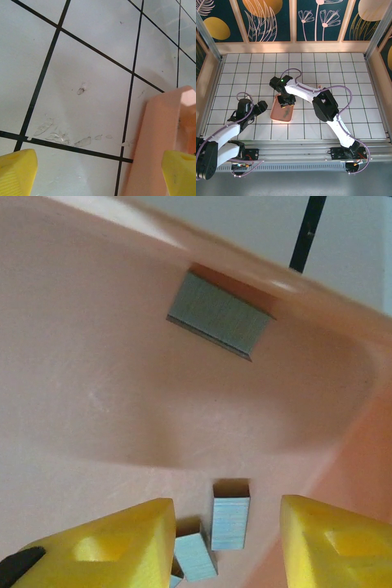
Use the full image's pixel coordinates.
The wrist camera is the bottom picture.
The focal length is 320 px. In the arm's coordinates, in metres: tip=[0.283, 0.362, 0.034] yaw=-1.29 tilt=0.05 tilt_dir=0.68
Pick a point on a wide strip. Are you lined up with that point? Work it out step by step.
Wide strip: at (220, 320)
Where the gripper would land: (226, 470)
Gap right in the picture ~ -0.002 m
Gap up in the picture ~ 0.052 m
Picture right, in the arm's axes = (cos(yaw), sin(yaw)) = (cos(-1.29), sin(-1.29)) = (0.277, -0.961)
Picture up, in the arm's axes = (-sin(yaw), cos(yaw)) = (0.961, 0.277)
Move = gap right * picture right + gap up * picture up = -0.002 * (0.277, -0.961) + 0.052 * (0.961, 0.277) = (0.049, 0.016) m
New position = tip + move = (0.283, 0.362) + (0.049, 0.016) = (0.332, 0.378) m
Length of the move = sqrt(0.049**2 + 0.016**2) = 0.052 m
Lined up (within 0.02 m)? 0.052 >= 0.02, so no
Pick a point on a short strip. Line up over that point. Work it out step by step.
Short strip: at (229, 522)
Where the gripper would land: (226, 470)
Gap right in the picture ~ 0.001 m
Gap up in the picture ~ -0.023 m
Picture right, in the arm's axes = (cos(yaw), sin(yaw)) = (cos(-1.29), sin(-1.29)) = (0.277, -0.961)
Picture up, in the arm's axes = (-sin(yaw), cos(yaw)) = (0.961, 0.277)
Move = gap right * picture right + gap up * picture up = 0.001 * (0.277, -0.961) + (-0.023) * (0.961, 0.277) = (-0.022, -0.007) m
New position = tip + move = (0.283, 0.362) + (-0.022, -0.007) = (0.261, 0.355) m
Length of the move = sqrt((-0.022)**2 + (-0.007)**2) = 0.023 m
Lined up before moving (within 0.02 m)? 0.023 >= 0.02, so no
